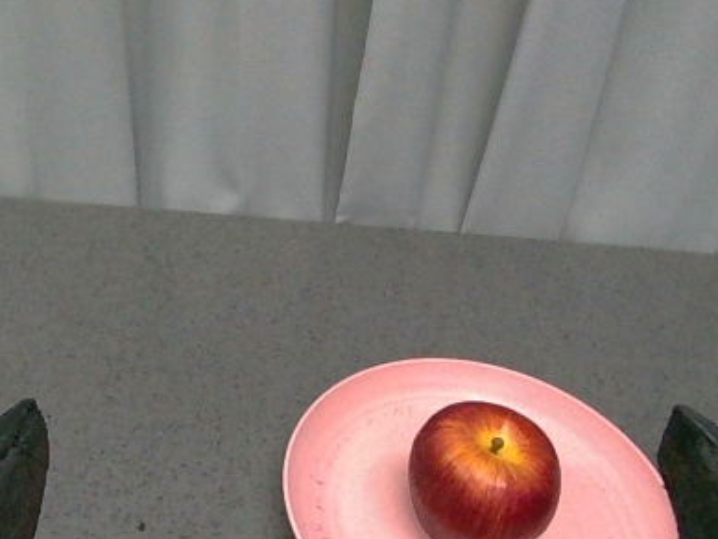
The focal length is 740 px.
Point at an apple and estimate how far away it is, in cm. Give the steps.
Location: (484, 466)
Edge pixels: (416, 510), (550, 443)
Size in the image = √((550 - 416)² + (510 - 443)²) = 150 px
True size ≈ 7.9 cm
Distance from the camera = focal length × true size / size in the image = 740 × 7.9 / 150 = 39.0 cm
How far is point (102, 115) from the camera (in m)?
0.690
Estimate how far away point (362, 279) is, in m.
0.650
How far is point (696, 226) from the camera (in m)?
0.724
